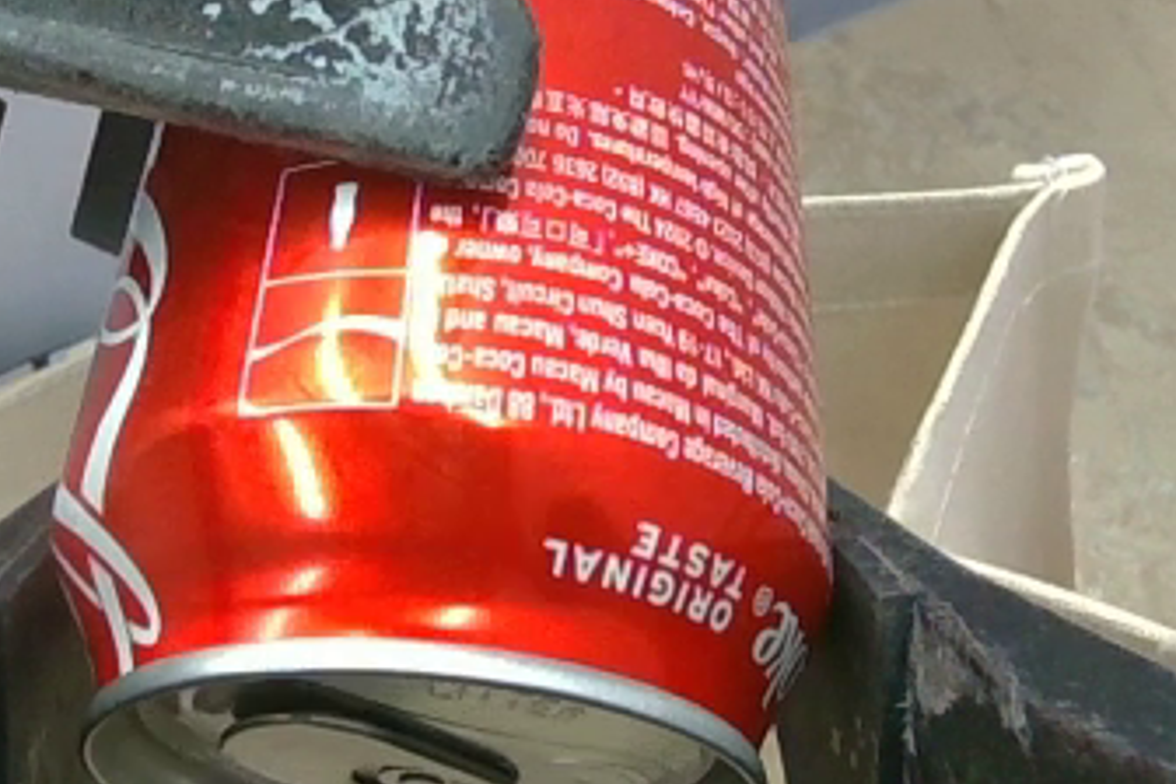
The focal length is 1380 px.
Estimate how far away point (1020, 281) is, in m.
0.227
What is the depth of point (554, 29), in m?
0.112
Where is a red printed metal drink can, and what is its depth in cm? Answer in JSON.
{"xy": [439, 512], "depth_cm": 9.4}
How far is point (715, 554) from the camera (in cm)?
10.1
